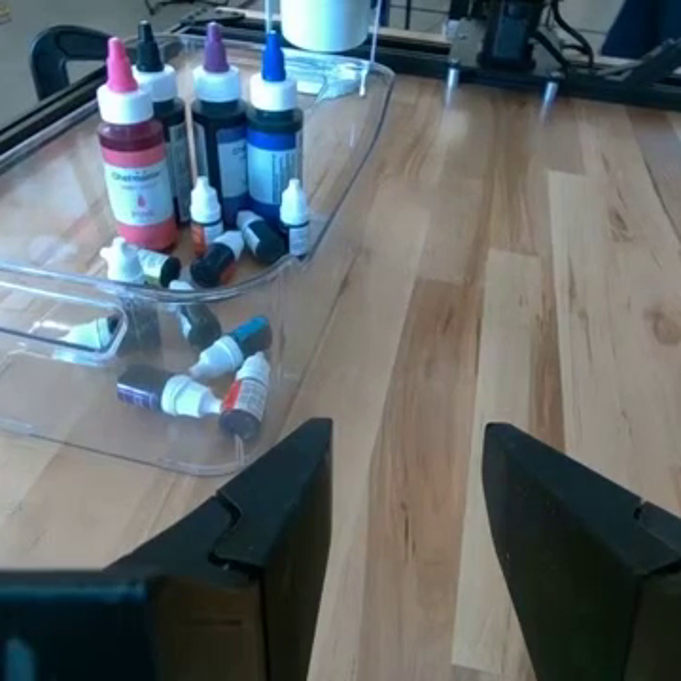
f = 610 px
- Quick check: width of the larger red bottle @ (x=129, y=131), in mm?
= 34
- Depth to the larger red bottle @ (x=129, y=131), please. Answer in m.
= 0.331
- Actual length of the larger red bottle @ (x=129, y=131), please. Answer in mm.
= 115
